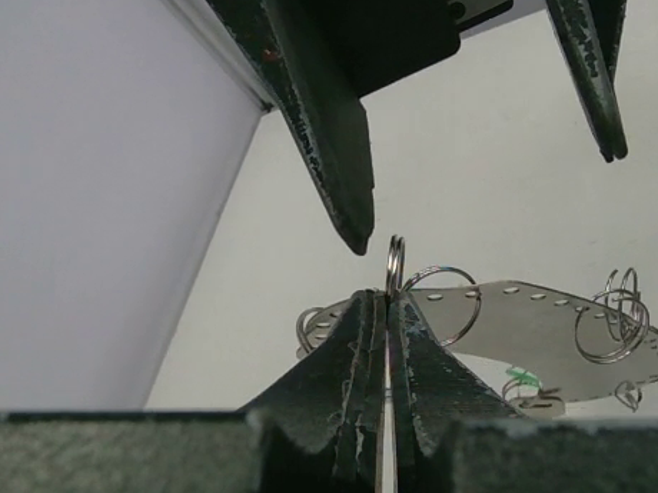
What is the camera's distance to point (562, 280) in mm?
518

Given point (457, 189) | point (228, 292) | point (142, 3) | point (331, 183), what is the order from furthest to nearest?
point (142, 3), point (228, 292), point (457, 189), point (331, 183)

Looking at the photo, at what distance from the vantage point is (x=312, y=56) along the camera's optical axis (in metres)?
0.183

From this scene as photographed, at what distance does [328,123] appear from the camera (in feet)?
0.548

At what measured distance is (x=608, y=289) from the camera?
48.3 cm

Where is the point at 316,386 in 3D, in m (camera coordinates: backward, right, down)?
(-0.088, -0.001, 0.020)

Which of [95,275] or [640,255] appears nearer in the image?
[640,255]

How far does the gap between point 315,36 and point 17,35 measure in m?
0.658

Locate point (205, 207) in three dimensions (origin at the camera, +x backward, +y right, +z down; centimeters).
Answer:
(-91.2, -17.4, -5.6)

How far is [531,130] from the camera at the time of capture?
64.3 centimetres

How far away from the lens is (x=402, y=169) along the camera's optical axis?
0.739 m

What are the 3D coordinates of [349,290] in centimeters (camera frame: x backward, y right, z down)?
(-66.9, 2.4, 4.7)

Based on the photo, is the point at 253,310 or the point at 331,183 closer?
the point at 331,183

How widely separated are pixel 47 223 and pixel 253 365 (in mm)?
278

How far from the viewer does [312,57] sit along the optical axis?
182 mm

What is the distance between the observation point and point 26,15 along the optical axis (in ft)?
2.430

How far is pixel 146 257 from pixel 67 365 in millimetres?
164

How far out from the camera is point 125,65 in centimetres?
84.0

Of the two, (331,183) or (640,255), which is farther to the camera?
(640,255)

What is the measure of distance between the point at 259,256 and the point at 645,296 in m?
0.484

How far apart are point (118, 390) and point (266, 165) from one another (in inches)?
14.83

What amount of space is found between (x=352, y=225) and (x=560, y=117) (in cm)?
54.2

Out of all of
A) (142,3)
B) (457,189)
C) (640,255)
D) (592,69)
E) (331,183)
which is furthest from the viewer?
(142,3)
